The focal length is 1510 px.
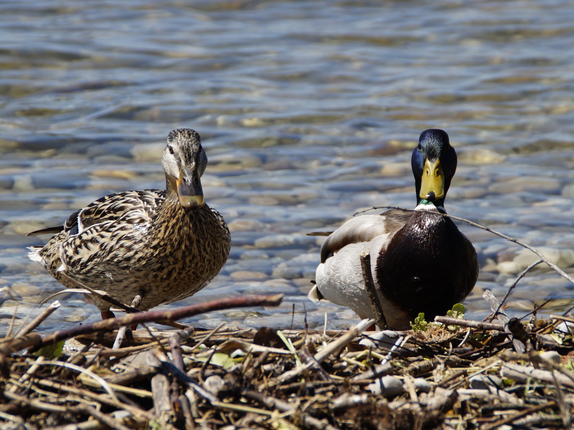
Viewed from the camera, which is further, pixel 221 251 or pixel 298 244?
pixel 298 244

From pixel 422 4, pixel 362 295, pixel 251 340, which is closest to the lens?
pixel 251 340

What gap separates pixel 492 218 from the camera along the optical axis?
1486 centimetres

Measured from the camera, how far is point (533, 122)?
2019cm

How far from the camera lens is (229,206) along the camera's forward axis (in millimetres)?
15554

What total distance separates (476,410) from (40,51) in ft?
65.4

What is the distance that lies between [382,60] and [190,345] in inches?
741

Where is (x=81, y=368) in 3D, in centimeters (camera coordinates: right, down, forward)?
(-76, 57, 558)

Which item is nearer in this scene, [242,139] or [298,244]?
[298,244]

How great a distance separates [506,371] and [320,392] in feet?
2.41

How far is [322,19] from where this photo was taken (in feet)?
95.2

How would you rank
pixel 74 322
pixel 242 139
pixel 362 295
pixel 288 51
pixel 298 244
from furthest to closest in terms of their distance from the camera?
pixel 288 51 → pixel 242 139 → pixel 298 244 → pixel 74 322 → pixel 362 295

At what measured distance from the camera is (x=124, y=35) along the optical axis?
27.0m

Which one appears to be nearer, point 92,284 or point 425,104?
point 92,284

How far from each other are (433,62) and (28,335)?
64.2 feet

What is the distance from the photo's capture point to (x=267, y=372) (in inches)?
234

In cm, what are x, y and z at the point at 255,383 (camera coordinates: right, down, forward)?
(-12, 64, 568)

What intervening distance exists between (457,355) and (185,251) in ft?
9.53

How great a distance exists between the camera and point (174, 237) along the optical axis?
9.06 metres

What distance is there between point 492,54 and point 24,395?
2073 cm

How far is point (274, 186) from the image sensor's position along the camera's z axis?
54.0 feet

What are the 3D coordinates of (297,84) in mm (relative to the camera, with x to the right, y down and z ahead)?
(167, -2017, 23188)

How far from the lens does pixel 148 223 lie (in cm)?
937
